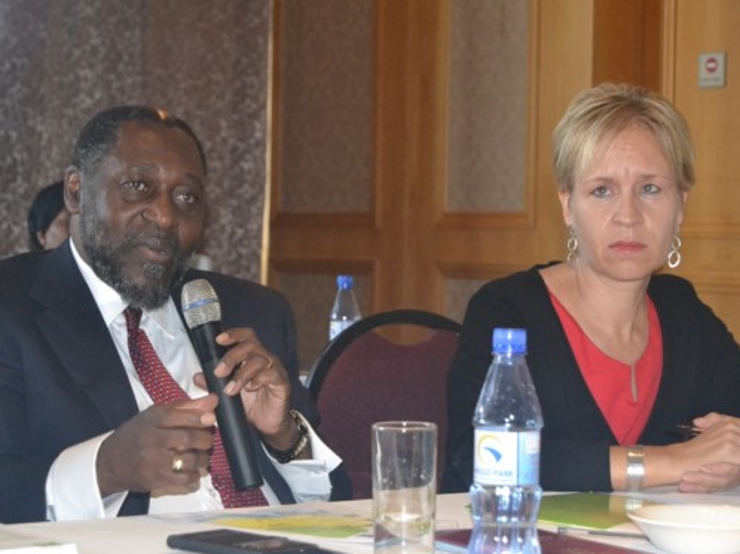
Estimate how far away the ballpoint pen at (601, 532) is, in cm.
264.8
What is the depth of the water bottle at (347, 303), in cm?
618.7
